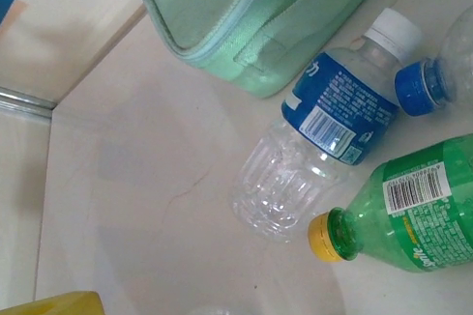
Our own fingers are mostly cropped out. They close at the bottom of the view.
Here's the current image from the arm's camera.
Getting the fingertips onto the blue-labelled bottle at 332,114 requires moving 2.3 cm right, 0.6 cm up and 14.2 cm forward.
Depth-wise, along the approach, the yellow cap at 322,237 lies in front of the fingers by 11.4 cm.
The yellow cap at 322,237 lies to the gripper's right.
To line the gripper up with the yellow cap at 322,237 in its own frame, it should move 1.9 cm right and 5.9 cm down.
